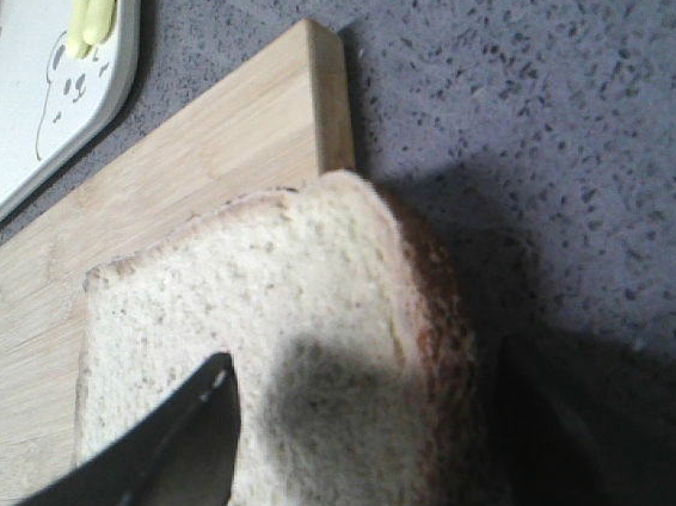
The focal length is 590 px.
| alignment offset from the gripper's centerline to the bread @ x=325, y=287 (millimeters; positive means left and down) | (11, -14) |
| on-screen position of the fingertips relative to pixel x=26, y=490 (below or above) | above |
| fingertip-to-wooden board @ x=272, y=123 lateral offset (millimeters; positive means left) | 31 |
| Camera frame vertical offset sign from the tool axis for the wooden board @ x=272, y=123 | up |
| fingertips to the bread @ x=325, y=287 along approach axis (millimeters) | 17 |
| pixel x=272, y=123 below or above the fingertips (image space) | above |
